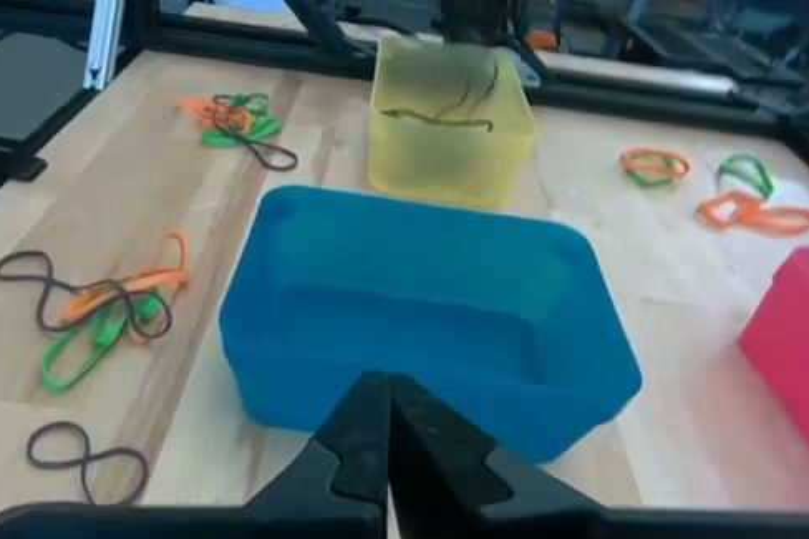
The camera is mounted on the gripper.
Would you say the empty blue plastic basket at [426, 315] is less than 22 in from the gripper's fingertips? yes
